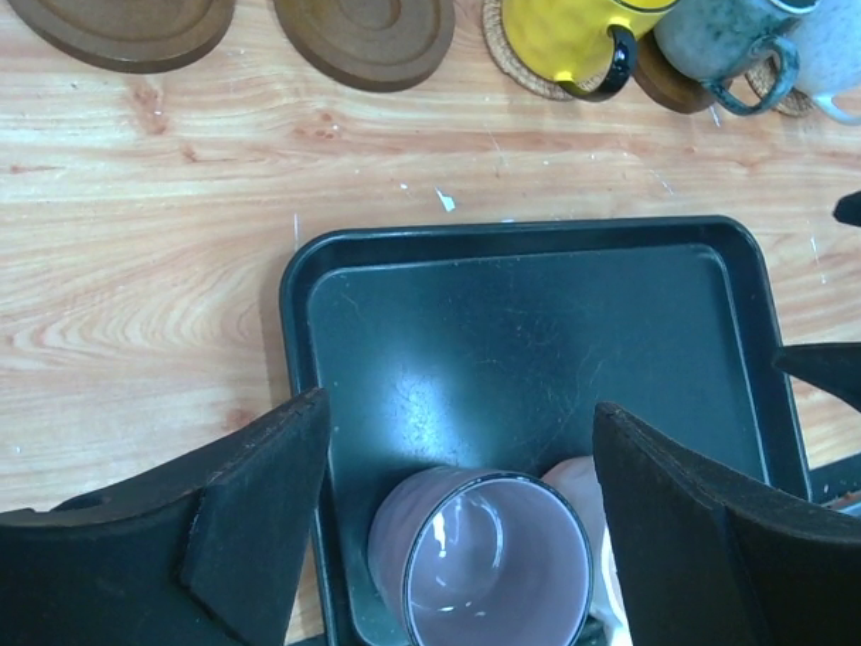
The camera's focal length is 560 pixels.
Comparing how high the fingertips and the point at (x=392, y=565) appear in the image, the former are higher.
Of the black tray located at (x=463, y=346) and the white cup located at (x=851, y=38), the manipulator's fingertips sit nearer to the black tray.
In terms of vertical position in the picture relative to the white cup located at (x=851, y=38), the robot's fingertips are further down.
